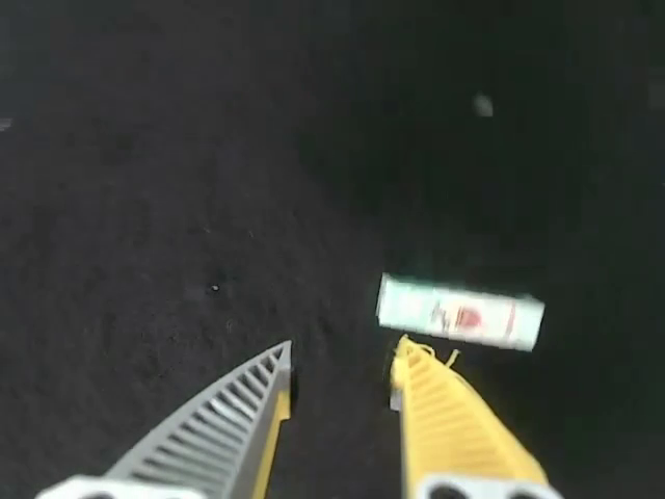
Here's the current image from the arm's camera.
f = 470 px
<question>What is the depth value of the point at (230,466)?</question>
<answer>about 85mm</answer>
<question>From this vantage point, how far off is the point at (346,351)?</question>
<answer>about 203mm</answer>
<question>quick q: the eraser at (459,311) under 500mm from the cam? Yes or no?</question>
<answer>yes</answer>
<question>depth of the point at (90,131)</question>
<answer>about 190mm</answer>
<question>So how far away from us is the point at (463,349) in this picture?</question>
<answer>about 203mm</answer>
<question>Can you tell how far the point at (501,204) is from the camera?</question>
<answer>about 191mm</answer>
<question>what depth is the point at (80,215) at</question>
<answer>about 197mm</answer>
